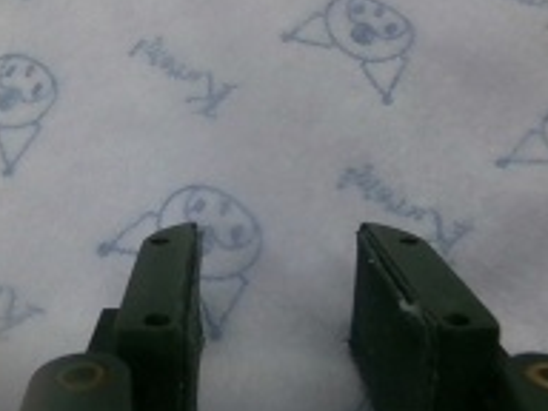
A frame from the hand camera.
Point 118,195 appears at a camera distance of 127 mm.
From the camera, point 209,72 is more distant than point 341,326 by 39 mm.
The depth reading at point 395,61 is 147 mm.
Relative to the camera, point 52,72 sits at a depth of 148 mm.
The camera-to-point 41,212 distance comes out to 125 mm.
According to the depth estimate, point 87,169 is 131 mm from the camera.
